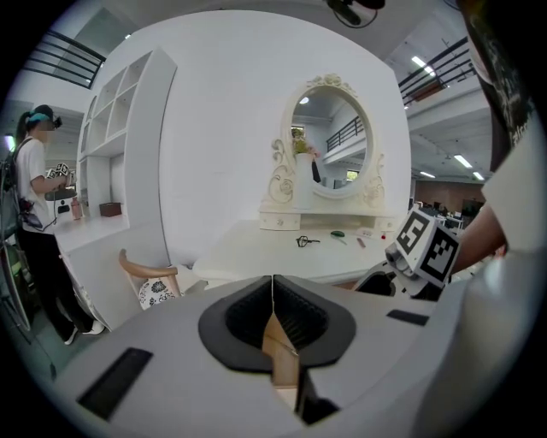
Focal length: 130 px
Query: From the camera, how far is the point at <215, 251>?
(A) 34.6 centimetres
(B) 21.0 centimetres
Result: A
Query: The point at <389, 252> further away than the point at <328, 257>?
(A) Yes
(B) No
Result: B
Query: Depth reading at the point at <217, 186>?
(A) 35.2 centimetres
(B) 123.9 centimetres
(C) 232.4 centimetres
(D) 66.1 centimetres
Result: D
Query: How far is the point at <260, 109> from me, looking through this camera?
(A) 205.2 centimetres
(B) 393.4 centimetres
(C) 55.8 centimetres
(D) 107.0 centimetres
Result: C
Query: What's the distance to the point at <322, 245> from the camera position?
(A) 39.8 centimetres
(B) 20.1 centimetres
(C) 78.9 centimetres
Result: A
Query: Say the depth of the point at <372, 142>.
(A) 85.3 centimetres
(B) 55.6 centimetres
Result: B
